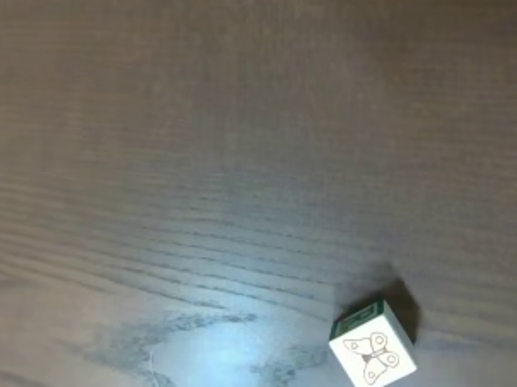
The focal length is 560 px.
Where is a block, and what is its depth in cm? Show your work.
Location: (371, 345)
Edge pixels: (342, 363), (403, 332)
Size in pixels = √((403 − 342)² + (363 − 332)²) = 68 px
True size ≈ 3.1 cm
Depth = focal length × true size / size in pixels = 560 × 3.1 / 68 = 25.5 cm
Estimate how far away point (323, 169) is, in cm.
27.8
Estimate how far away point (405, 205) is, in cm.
27.0
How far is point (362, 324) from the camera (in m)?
0.26
